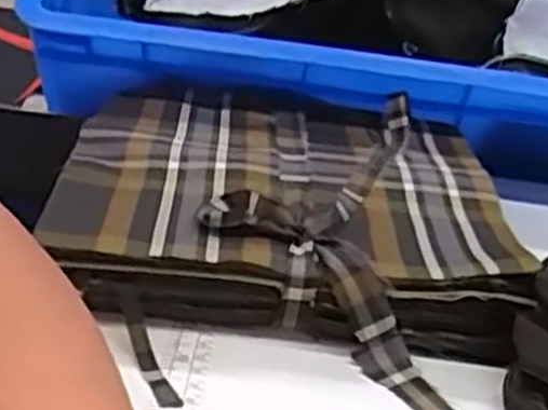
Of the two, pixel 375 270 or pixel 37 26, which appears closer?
pixel 375 270

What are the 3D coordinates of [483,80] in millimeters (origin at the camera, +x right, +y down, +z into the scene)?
(142, -85, 569)

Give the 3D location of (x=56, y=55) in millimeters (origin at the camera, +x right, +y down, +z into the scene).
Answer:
(-153, -106, 594)

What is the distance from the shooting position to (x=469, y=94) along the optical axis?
0.578m

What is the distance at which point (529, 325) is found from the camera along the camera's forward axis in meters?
0.402

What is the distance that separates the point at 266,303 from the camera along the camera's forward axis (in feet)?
1.355

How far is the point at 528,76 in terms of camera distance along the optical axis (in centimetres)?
56.9

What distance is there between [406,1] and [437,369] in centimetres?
33.8

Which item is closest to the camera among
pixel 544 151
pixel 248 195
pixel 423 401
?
pixel 423 401

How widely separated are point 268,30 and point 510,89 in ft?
0.560

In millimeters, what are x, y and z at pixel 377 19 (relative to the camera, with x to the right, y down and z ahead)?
(81, -144, 651)

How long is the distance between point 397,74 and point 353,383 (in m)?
0.248

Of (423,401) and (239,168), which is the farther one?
(239,168)

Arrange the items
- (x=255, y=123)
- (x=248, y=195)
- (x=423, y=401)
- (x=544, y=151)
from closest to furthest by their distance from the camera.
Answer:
(x=423, y=401) → (x=248, y=195) → (x=255, y=123) → (x=544, y=151)

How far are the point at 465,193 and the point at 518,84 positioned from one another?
116mm

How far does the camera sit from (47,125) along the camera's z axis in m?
0.629

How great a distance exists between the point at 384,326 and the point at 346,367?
0.027 meters

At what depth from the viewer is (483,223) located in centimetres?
47.3

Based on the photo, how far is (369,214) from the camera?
0.463 meters

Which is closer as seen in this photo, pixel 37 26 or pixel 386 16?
pixel 37 26

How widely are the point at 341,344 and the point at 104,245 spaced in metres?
0.125

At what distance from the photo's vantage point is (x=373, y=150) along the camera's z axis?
0.533 m

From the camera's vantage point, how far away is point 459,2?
2.241 feet
